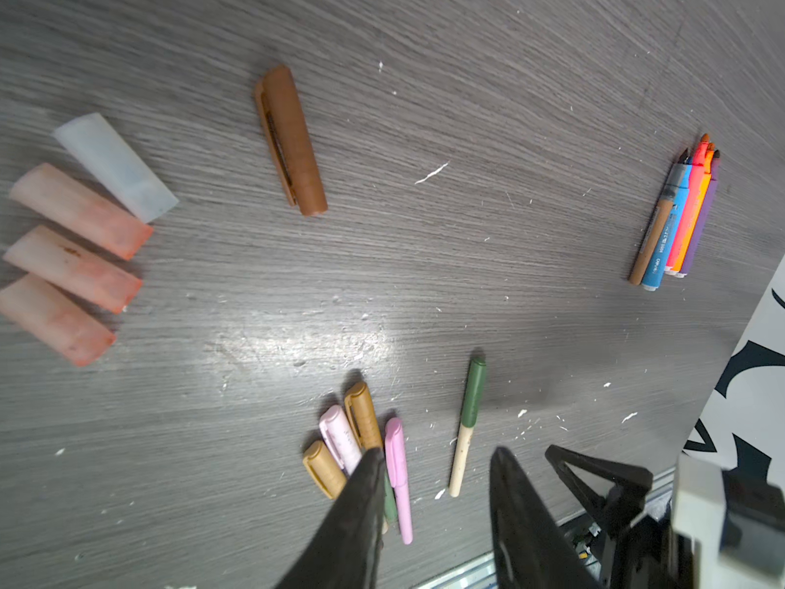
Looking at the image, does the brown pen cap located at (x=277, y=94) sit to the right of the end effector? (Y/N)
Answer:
N
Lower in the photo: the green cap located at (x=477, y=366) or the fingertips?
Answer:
In the photo, the fingertips appear lower than the green cap located at (x=477, y=366).
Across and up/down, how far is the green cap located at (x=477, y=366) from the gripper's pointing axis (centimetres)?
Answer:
The gripper should go 3.6 cm right and 8.3 cm down.
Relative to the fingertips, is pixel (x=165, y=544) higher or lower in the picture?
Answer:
Pixel (x=165, y=544) is lower in the picture.
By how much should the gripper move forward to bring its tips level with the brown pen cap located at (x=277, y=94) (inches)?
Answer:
Estimated 3.6 in.
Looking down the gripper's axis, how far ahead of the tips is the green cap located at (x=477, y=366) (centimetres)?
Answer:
14.0 cm in the pointing direction.
